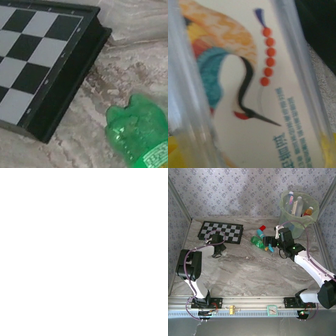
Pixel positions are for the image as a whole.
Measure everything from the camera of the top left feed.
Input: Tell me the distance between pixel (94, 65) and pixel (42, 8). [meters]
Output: Pixel (94, 65) and pixel (42, 8) sit about 0.112 m from each other.
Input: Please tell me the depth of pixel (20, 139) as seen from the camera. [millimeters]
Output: From where the picture was taken, pixel (20, 139) is about 426 mm away.
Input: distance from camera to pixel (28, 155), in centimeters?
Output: Pixel (28, 155) lies at roughly 40.7 cm from the camera.
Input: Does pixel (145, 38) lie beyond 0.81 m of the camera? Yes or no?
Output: No.
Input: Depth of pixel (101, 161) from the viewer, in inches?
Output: Seen from the camera, pixel (101, 161) lies at a depth of 14.1 in.
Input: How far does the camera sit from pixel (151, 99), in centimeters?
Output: The distance between the lens and pixel (151, 99) is 37.4 cm.
